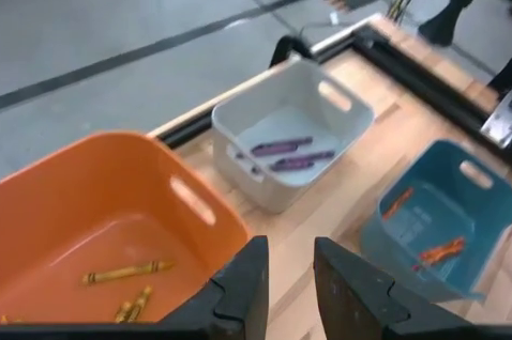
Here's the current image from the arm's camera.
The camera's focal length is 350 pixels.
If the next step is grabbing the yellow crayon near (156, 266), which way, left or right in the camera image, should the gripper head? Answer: Left
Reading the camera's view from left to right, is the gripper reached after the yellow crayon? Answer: Yes
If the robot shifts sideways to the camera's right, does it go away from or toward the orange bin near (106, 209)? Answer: Away from
